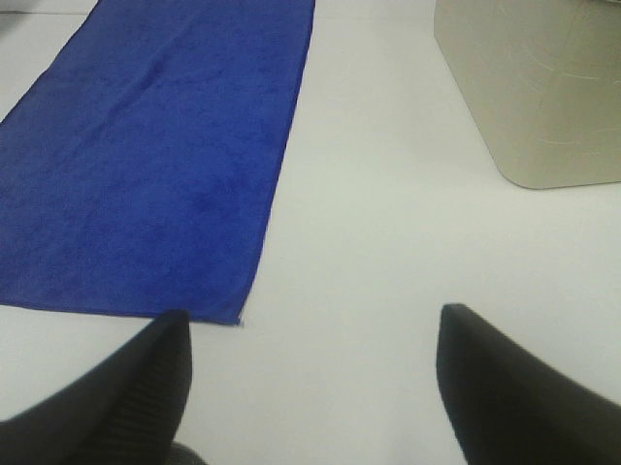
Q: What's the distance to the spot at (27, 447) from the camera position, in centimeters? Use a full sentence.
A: The distance between the lens and the spot at (27, 447) is 6.5 cm.
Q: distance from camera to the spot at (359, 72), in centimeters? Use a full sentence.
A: The spot at (359, 72) has a depth from the camera of 57.1 cm.
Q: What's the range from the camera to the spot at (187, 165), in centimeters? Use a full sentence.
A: Along the camera's viewing axis, the spot at (187, 165) is 48.4 cm out.
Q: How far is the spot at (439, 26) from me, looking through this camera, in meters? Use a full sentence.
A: From where the picture was taken, the spot at (439, 26) is about 0.571 m away.
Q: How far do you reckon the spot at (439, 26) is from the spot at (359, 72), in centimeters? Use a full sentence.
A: Between the spot at (439, 26) and the spot at (359, 72), the distance is 10.6 cm.
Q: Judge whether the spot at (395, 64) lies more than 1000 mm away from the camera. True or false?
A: false
